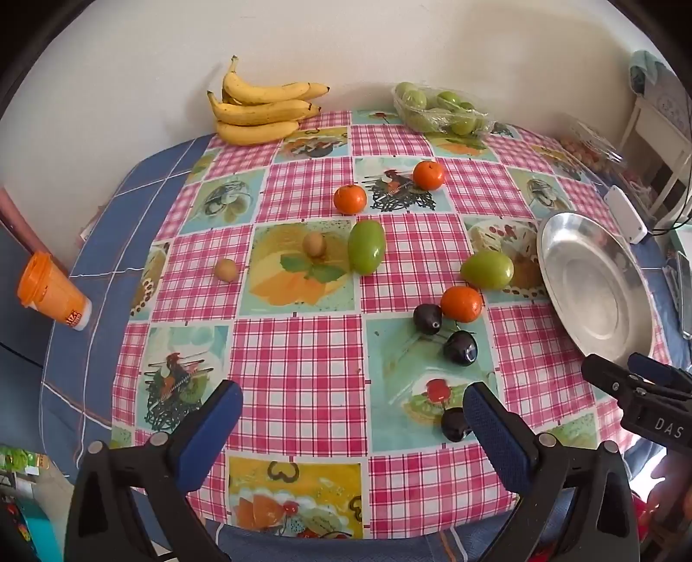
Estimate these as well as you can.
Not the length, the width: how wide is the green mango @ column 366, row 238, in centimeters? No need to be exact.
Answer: 4 centimeters.
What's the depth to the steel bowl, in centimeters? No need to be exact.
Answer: 27 centimeters.
